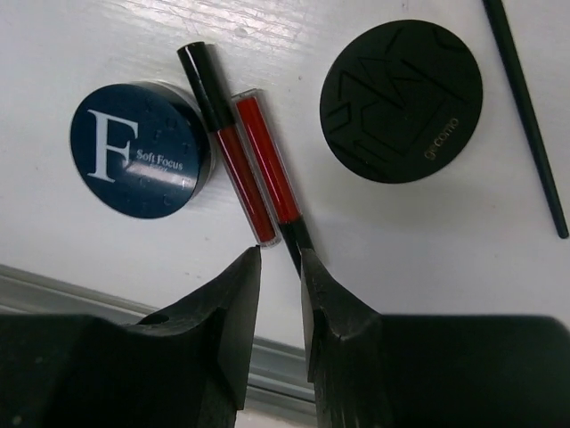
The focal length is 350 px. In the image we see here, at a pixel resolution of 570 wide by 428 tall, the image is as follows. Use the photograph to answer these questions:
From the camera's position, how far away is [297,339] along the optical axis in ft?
0.73

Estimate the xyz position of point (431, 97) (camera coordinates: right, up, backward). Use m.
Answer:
(0.053, 0.044, -0.133)

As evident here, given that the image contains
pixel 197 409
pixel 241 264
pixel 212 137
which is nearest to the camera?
pixel 197 409

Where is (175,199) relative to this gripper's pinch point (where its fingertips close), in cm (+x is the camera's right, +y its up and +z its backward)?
(-5.0, 2.5, -1.8)

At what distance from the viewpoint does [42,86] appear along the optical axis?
17.9 cm

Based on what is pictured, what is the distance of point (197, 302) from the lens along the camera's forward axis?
87mm

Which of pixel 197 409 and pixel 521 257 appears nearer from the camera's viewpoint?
pixel 197 409

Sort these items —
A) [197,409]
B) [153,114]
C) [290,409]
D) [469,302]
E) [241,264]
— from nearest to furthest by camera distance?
1. [197,409]
2. [241,264]
3. [153,114]
4. [469,302]
5. [290,409]

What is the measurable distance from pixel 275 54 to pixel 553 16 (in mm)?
116

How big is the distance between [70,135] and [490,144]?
19.5cm

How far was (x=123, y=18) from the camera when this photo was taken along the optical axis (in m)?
0.16

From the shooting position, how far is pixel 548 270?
0.18 meters

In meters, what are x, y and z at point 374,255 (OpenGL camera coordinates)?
(0.045, -0.024, -0.192)

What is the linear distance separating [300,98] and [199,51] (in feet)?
0.17

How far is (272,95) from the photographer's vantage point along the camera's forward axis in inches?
6.55

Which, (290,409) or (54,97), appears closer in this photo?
(54,97)

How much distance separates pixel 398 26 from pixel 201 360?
0.415 ft

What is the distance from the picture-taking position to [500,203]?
173 mm

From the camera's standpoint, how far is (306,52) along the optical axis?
15.7cm

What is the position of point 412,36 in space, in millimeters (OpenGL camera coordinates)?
(44, 64, -127)

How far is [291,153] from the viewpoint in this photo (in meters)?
0.18

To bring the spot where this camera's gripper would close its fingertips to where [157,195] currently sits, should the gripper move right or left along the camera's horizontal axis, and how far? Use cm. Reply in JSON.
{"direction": "left", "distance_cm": 5.9}

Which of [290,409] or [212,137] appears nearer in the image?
[212,137]

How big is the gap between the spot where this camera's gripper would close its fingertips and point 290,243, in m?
0.04

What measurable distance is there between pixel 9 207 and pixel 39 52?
98mm

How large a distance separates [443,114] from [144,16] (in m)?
0.14

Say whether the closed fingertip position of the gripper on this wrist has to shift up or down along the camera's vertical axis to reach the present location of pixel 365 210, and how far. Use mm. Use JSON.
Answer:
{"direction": "up", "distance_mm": 19}
